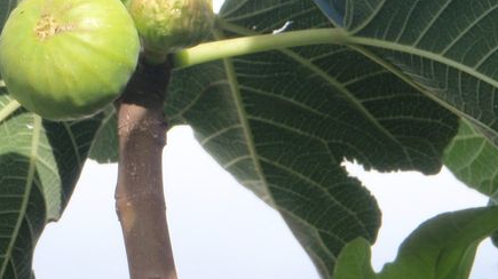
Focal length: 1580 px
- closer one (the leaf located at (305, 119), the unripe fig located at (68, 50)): The unripe fig
